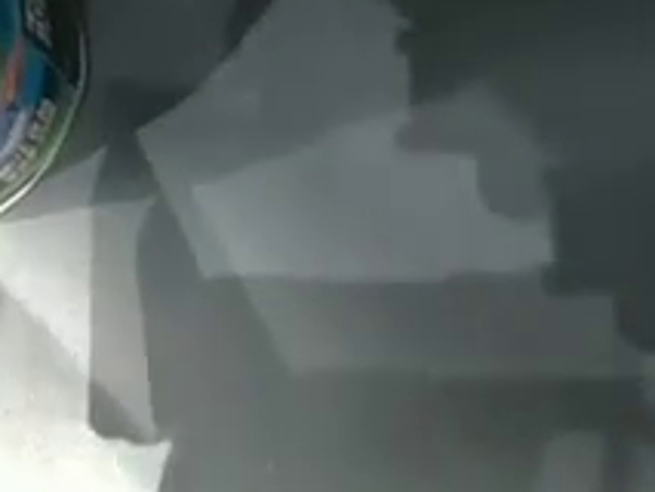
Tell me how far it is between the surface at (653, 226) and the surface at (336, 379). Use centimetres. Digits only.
7.5
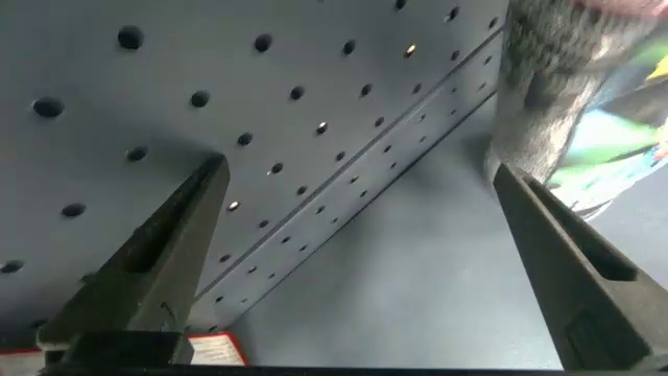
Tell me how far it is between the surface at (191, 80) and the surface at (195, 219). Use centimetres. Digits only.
3.8
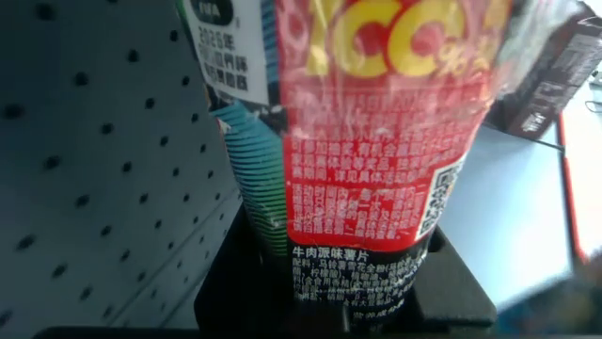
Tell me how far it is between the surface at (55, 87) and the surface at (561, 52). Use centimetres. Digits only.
46.8
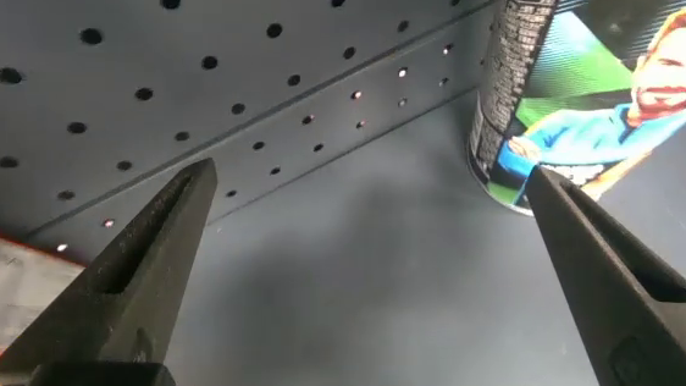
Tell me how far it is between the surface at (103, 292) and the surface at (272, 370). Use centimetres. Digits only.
11.8
